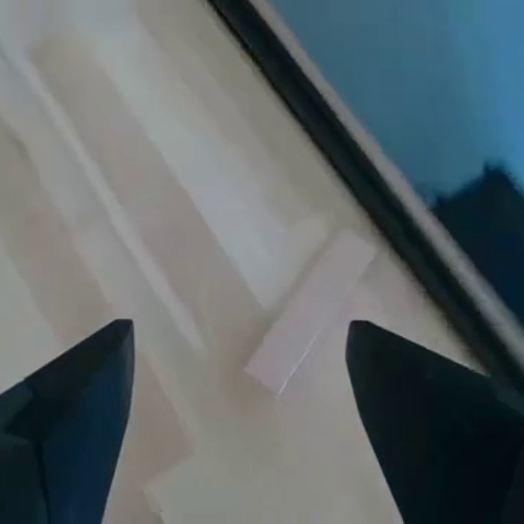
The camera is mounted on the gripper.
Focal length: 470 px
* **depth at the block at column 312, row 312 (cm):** 34.5
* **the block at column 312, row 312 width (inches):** 1.4
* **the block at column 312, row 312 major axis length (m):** 0.131
